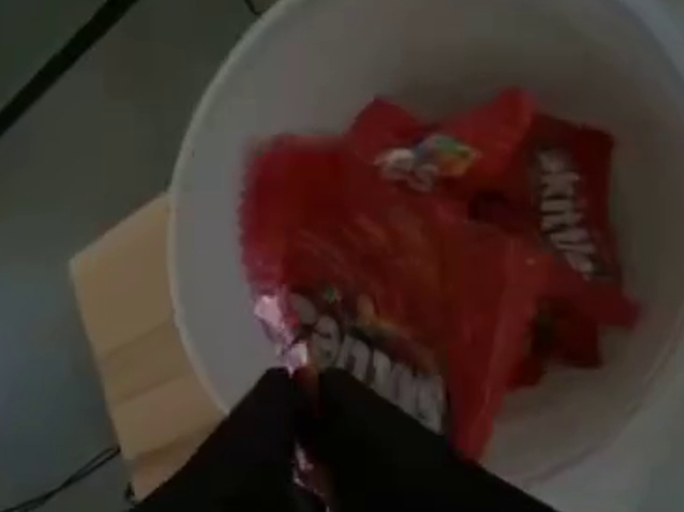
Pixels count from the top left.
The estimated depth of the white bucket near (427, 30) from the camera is 16.9 centimeters.
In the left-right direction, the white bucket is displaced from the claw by 3.7 centimeters right.
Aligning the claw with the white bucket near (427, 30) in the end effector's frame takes 3.7 centimeters right and 6.8 centimeters up.
